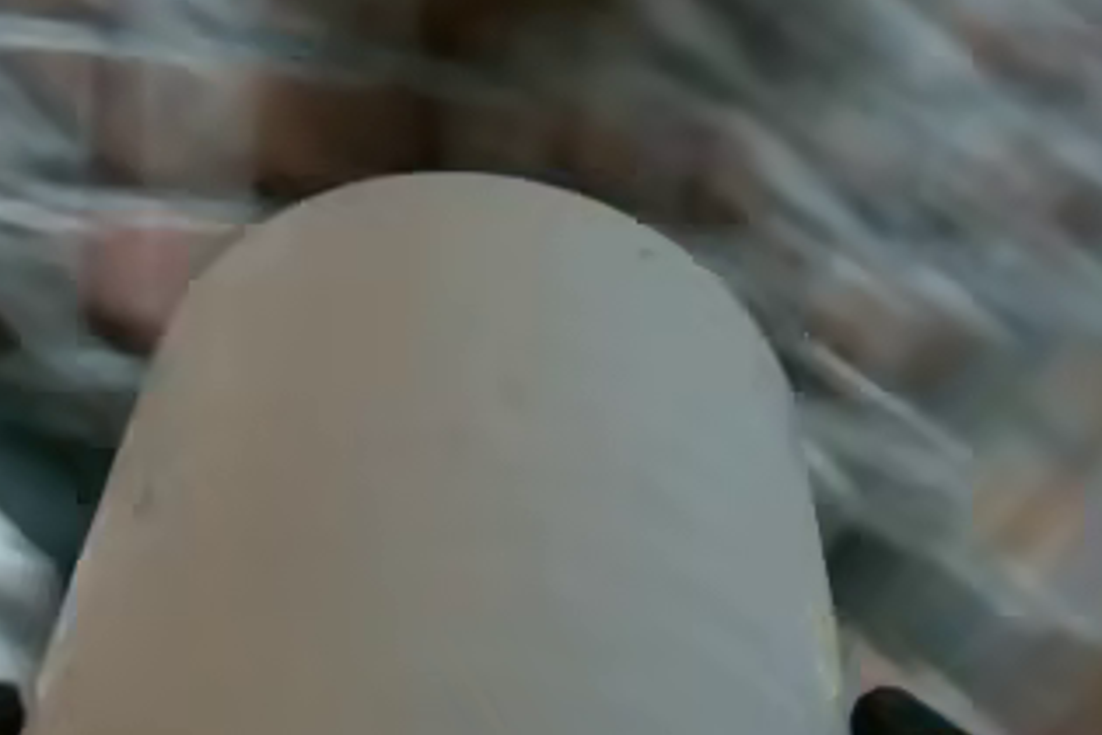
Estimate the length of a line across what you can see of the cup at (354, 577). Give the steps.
Actual size ≈ 6.1 cm
Endpoints: (75, 577), (823, 577)
Apparent size = 823 - 75 = 748 px
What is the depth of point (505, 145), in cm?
29.8
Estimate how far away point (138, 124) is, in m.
0.266
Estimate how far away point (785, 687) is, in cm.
8.2
